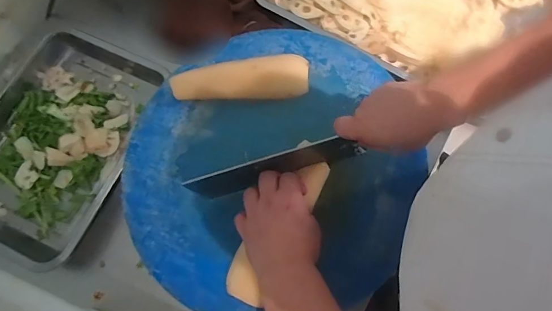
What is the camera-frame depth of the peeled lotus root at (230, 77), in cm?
56.6
